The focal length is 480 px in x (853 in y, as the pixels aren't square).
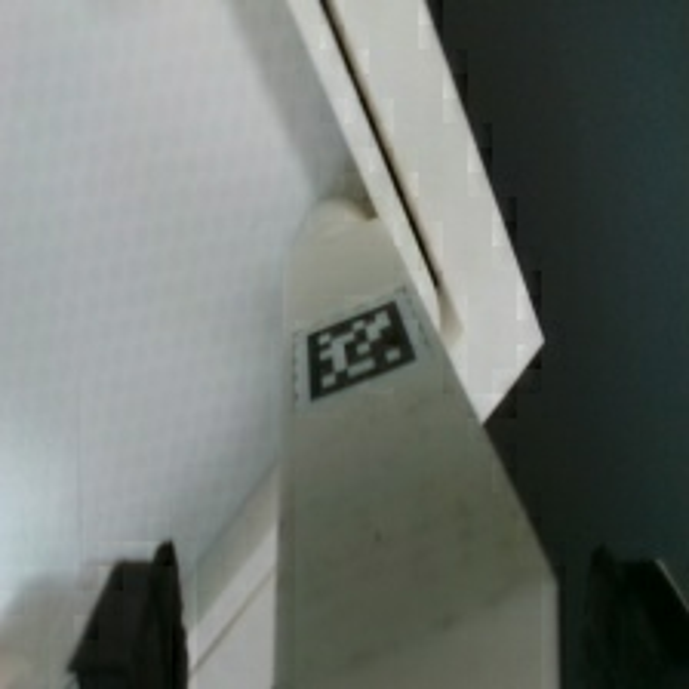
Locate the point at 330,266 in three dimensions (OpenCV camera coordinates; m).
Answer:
(-0.005, -0.011, 0.134)

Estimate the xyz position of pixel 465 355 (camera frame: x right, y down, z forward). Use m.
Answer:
(0.038, 0.003, 0.158)

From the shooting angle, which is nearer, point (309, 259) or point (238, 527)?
point (309, 259)

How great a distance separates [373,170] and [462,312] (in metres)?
0.04

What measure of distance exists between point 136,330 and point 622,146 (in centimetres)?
17.8

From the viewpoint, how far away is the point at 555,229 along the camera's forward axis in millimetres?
182

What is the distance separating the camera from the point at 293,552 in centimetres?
6.9

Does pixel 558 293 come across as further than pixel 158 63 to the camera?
Yes

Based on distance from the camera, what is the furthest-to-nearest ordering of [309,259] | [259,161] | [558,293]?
[558,293]
[259,161]
[309,259]

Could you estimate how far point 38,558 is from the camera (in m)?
0.18

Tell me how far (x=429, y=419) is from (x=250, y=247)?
10.5 cm

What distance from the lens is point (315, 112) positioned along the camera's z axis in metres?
0.16

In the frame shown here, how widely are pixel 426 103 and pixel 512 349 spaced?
55 mm

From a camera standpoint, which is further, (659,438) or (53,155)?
(659,438)

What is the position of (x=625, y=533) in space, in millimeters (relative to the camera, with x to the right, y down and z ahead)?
(121, 48, 213)

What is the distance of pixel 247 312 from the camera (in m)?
0.17

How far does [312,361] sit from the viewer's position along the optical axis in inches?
4.00

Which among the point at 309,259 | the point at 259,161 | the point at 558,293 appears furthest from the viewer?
the point at 558,293

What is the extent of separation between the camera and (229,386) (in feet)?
0.58

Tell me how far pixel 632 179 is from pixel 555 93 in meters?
0.04

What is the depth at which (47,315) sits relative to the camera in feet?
0.54

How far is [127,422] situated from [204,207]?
0.174 feet

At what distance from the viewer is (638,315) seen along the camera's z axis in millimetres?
193
